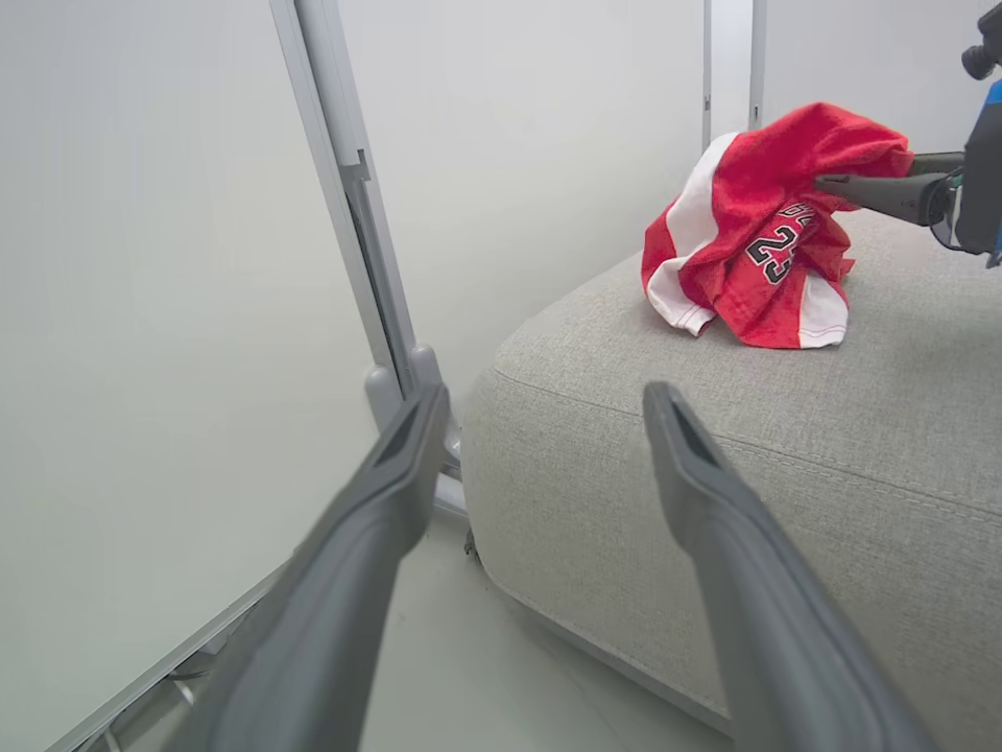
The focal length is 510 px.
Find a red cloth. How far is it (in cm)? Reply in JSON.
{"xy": [748, 264], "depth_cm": 34.7}
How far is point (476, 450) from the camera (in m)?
0.434
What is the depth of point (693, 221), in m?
0.368
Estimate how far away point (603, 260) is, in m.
1.074
